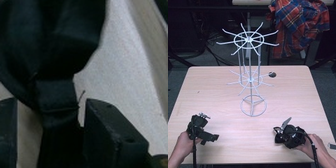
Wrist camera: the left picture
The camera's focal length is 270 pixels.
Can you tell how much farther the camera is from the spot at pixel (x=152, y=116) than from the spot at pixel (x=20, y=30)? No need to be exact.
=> 5 centimeters
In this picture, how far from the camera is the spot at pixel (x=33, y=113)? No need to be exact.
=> 11 centimeters
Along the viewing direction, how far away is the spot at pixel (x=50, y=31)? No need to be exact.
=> 9 centimeters
